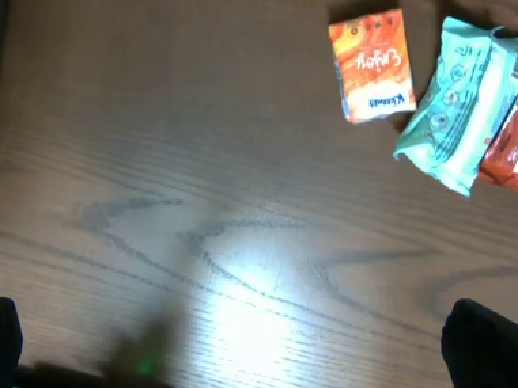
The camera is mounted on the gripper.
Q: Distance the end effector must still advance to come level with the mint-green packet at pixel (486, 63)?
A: 23.3 centimetres
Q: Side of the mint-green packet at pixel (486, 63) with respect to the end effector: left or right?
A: Right
